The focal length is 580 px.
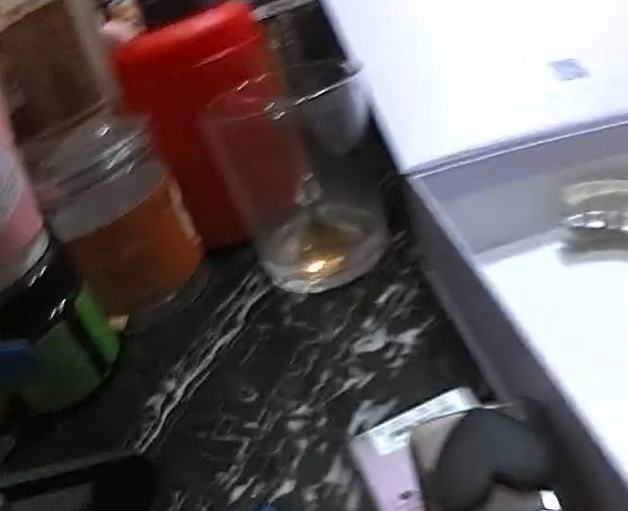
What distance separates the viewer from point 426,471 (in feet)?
0.504

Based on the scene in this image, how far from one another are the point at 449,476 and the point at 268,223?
185mm

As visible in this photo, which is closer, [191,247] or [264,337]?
[264,337]

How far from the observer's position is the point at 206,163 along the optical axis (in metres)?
0.362

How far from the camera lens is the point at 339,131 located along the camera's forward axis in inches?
10.92

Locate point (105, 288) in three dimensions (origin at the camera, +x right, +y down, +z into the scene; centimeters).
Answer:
(-12.4, 1.5, 33.0)

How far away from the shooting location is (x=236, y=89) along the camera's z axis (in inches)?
12.80

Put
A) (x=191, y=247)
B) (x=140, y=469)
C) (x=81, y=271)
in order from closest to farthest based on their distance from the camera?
(x=140, y=469), (x=81, y=271), (x=191, y=247)

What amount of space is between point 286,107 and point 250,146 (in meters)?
0.026

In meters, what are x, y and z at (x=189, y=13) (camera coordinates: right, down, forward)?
(-0.085, -0.152, 0.343)

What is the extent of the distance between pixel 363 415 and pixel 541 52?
23.0cm

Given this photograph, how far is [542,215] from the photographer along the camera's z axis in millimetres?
297

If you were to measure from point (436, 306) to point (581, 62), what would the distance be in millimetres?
169

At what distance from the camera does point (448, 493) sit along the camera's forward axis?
0.141 meters

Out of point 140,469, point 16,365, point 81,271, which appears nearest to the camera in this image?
point 140,469

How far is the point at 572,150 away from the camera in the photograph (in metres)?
0.280

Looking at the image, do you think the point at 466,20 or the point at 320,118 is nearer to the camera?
the point at 320,118

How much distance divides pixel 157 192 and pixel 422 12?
196 millimetres

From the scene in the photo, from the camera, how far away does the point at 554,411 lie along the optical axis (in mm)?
158

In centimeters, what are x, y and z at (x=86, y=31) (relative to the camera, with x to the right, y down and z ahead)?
(-13.9, -13.1, 30.7)

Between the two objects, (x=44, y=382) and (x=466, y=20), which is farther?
(x=466, y=20)

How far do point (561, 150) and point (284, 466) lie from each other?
0.675 ft

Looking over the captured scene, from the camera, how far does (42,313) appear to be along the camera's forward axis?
0.936ft
